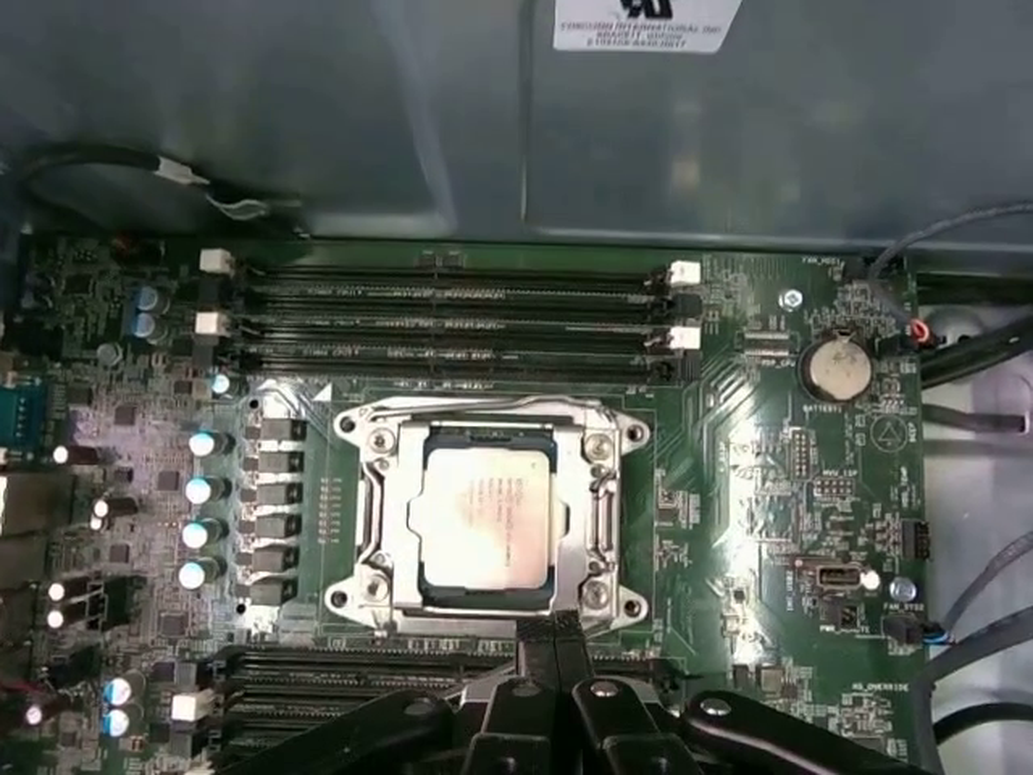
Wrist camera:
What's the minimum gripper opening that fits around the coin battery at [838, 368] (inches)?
Looks like 0.9 in.
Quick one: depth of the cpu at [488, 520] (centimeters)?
Its depth is about 20.0 cm.
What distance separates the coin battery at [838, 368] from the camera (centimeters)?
20.7 cm, roughly.
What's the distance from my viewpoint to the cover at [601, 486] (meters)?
Its depth is about 0.203 m.
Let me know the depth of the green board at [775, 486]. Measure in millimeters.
Approximately 209 mm.
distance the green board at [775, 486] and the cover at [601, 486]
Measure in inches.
About 2.3 in, straight-line.
